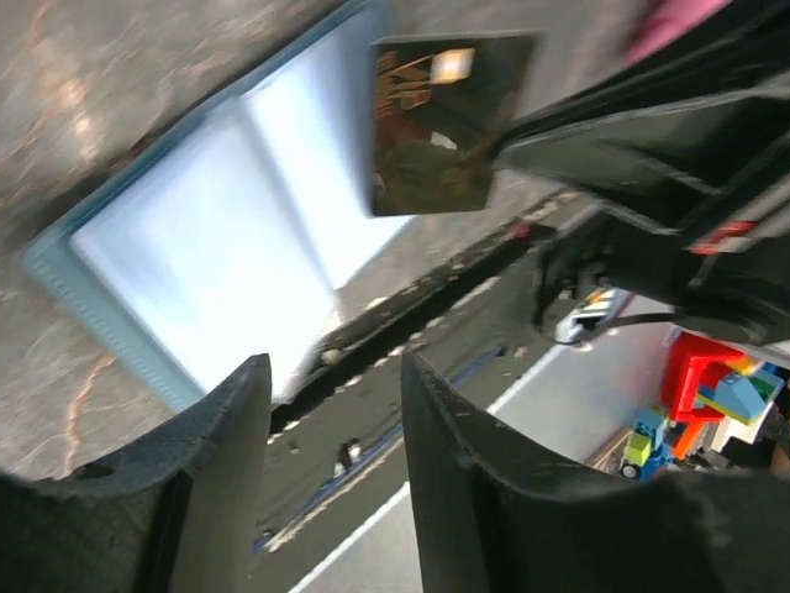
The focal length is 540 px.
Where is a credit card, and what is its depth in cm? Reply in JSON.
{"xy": [451, 79], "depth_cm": 17.6}
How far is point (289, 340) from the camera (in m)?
0.223
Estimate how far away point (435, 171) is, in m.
0.210
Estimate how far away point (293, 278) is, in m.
0.213
